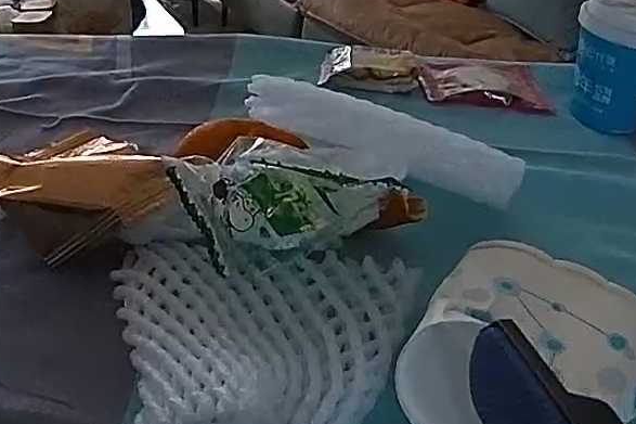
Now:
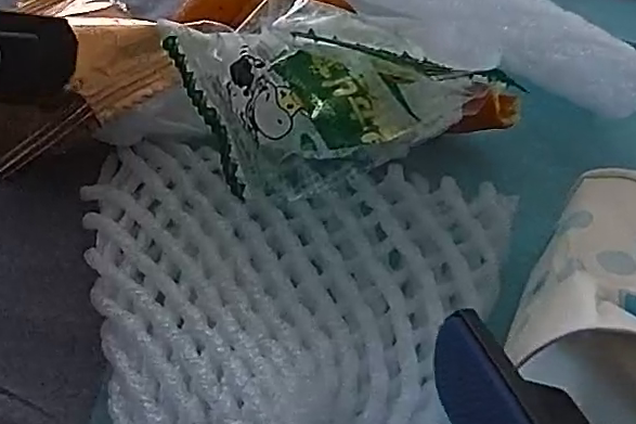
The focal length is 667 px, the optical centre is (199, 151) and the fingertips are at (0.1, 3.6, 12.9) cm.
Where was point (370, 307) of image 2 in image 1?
[311, 340]
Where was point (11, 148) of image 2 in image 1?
[58, 245]
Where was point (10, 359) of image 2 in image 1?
[67, 382]
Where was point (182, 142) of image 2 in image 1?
[181, 242]
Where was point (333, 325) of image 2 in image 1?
[285, 350]
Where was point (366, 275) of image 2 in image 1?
[309, 321]
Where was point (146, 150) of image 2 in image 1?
[156, 246]
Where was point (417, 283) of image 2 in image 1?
[344, 324]
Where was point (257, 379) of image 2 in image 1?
[237, 377]
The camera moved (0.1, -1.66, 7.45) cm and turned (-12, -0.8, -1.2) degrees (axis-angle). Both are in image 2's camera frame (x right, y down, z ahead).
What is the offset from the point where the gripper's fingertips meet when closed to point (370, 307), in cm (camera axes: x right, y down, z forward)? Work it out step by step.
In image 1: (311, 340)
Lens distortion: small
Corrected for the turn = (311, 340) rotated by (12, 0.8, 1.2) degrees = (314, 198)
Parallax in y = 198 - 307 = -109 px
Pixels from centre = 198 - 151 = 47 px
Depth = (focal length × move down - pixels from centre × move ahead) / parallax = (667 × (-1.66) - 47 × 7.45) / (-109) = (-1107.22 - 350.15) / (-109) = -1457.37 / (-109) = 13.4 cm
Right of the camera ≈ 3.6 cm
Down from the camera ≈ 3.3 cm
From the fingertips = (right, down, depth) - fingertips = (3.6, 3.3, 13.4) - (0.1, 3.6, 12.9) = (3.5, -0.3, 0.5) cm
Between the fingers? maybe
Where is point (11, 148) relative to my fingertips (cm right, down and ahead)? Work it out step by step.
In image 1: (58, 245)
Lens distortion: small
Corrected for the turn = (58, 245) rotated by (12, 0.8, 1.2) degrees = (68, 102)
Parallax in x = 68 - 11 = 57 px
Pixels from centre = 68 - 199 = -131 px
Depth = (focal length × move right - pixels from centre × move ahead) / parallax = (667 × 0.1 - (-131) × 7.45) / 57 = (66.7 - (-975.95)) / 57 = 1042.65 / 57 = 18.3 cm
Right of the camera ≈ -5.3 cm
Down from the camera ≈ -0.1 cm
From the fingertips = (right, down, depth) - fingertips = (-5.3, -0.1, 18.3) - (0.1, 3.6, 12.9) = (-5.4, -3.7, 5.4) cm
Between the fingers? no
